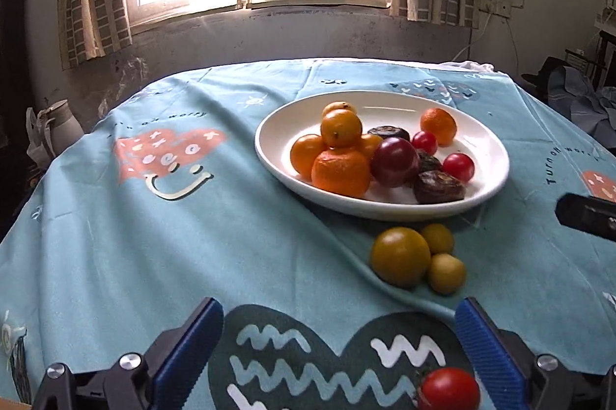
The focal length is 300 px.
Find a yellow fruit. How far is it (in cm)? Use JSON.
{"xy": [399, 252], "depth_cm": 17.8}
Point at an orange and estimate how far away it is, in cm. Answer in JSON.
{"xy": [342, 172], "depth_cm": 22.1}
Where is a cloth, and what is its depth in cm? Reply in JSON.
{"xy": [101, 263], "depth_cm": 18.4}
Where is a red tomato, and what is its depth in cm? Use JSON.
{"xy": [448, 394], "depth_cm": 11.4}
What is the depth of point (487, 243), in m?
0.217
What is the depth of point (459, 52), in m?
1.070
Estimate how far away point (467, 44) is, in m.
1.049
